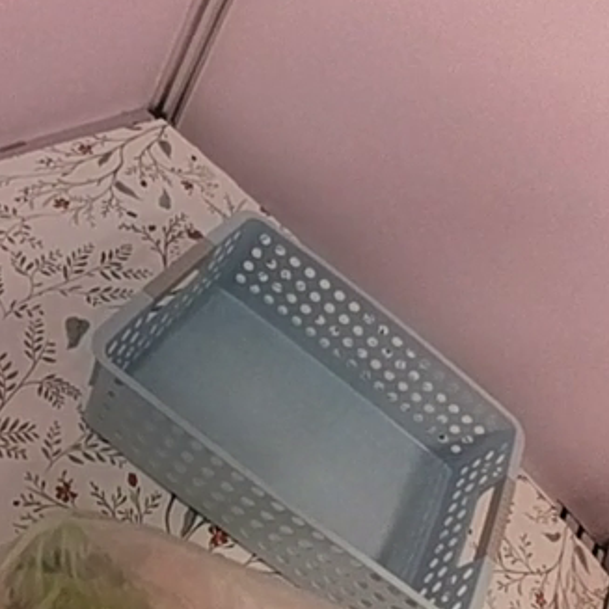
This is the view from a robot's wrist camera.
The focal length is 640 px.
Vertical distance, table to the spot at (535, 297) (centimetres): 11
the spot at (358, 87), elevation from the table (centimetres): 15
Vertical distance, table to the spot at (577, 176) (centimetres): 23
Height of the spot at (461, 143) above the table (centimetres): 17
